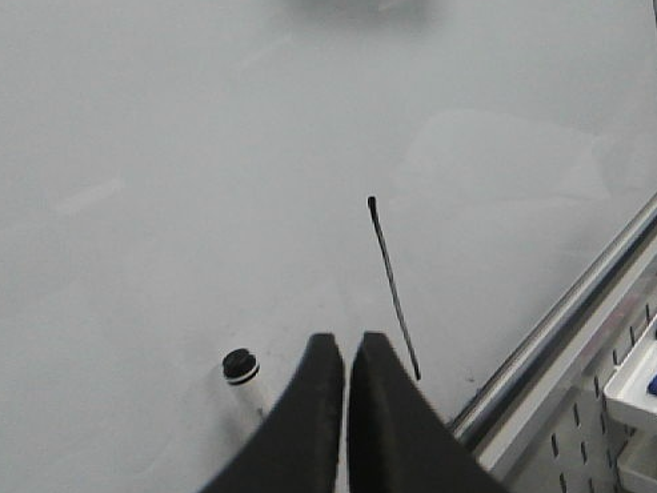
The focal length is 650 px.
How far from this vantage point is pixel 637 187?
591 mm

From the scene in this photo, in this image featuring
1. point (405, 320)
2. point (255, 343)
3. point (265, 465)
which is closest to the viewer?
point (265, 465)

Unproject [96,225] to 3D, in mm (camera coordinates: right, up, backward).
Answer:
(-89, 8, -255)

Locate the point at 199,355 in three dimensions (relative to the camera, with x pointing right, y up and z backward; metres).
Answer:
(-0.056, -0.047, -0.293)

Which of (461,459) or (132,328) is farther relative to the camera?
(132,328)

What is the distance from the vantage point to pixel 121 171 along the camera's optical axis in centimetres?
25.9

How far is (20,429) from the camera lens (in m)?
0.247

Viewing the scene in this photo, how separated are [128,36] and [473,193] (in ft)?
0.794

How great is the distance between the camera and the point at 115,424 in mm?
271

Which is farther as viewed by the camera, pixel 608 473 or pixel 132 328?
pixel 608 473

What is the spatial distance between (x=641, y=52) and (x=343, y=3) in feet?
1.200

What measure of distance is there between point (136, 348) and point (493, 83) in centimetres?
27.8

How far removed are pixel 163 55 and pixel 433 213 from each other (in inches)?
7.57

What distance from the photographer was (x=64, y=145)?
0.796ft

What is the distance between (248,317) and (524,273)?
241mm

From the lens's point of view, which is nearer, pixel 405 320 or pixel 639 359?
pixel 405 320

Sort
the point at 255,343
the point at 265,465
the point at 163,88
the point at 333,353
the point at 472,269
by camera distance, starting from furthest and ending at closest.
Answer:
the point at 472,269 → the point at 255,343 → the point at 163,88 → the point at 333,353 → the point at 265,465

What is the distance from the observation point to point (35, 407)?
0.249 m

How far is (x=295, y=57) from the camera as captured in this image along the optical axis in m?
0.308

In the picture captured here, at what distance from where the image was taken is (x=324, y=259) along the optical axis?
336mm

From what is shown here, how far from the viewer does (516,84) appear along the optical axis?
1.436 ft

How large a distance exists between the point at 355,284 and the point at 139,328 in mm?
123

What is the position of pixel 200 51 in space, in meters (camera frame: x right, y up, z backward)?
(-0.054, 0.082, -0.274)
